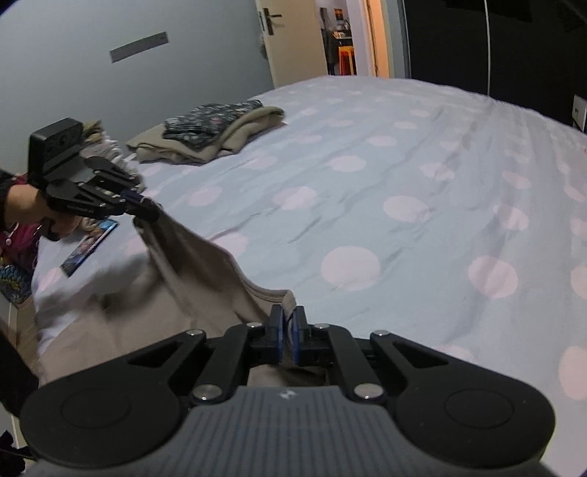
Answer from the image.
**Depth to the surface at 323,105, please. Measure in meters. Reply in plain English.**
The depth is 0.837 metres.

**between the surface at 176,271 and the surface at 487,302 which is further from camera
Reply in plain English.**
The surface at 176,271 is the more distant one.

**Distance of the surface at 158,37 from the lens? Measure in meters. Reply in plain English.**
1.238 metres or so.

